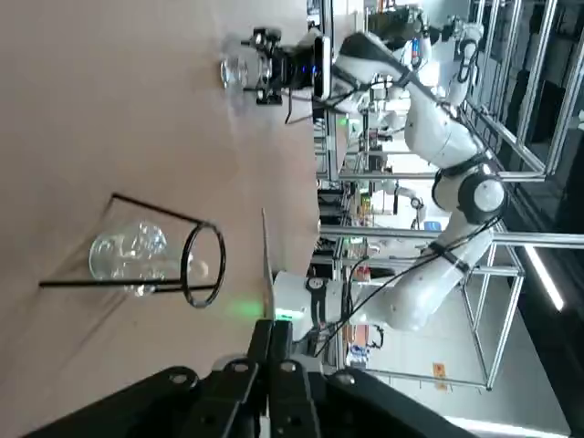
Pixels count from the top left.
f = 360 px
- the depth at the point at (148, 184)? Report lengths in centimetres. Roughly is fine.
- 44 centimetres
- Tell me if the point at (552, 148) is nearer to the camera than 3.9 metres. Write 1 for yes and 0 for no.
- 1
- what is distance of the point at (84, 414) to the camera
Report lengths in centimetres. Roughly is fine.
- 9 centimetres
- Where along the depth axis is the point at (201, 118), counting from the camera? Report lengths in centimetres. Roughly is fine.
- 56 centimetres
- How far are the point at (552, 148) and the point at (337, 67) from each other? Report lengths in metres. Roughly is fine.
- 1.71 metres
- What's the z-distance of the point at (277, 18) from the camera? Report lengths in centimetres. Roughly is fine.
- 93 centimetres
